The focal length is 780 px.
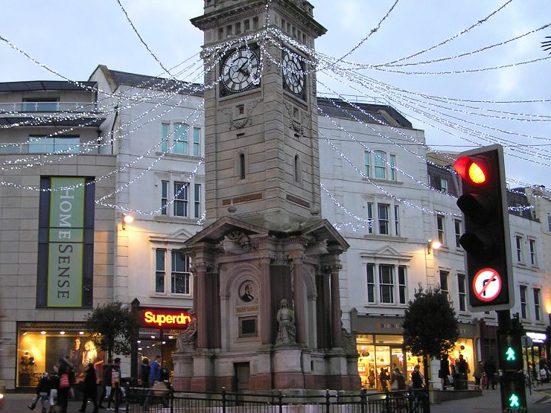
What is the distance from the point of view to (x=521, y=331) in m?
7.11

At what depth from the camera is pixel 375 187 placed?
46.4 meters

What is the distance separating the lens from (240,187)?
27224mm

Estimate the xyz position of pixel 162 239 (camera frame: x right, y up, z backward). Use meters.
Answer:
(-5.80, -1.68, -40.13)

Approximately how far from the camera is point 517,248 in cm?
5447

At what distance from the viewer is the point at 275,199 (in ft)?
86.4

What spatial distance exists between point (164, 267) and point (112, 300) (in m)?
3.30

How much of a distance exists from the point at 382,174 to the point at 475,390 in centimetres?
1521

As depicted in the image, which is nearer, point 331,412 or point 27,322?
point 331,412

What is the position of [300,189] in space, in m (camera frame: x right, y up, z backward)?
(0.90, 0.62, -28.19)

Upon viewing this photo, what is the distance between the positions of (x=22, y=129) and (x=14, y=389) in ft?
47.2

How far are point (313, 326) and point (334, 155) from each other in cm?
1976

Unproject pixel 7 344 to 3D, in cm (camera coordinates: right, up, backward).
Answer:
(-1306, -670, -3785)

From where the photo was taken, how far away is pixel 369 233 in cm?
4543

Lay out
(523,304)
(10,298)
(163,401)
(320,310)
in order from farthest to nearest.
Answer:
(523,304), (10,298), (320,310), (163,401)

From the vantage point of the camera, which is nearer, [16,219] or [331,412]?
[331,412]

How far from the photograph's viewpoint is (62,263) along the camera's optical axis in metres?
39.3

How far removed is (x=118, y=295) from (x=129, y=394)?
53.2ft

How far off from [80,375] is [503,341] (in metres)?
34.7

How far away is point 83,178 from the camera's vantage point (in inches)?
1585

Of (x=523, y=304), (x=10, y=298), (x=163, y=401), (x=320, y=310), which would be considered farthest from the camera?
(x=523, y=304)

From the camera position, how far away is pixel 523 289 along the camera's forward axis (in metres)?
54.4

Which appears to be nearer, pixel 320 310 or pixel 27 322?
pixel 320 310
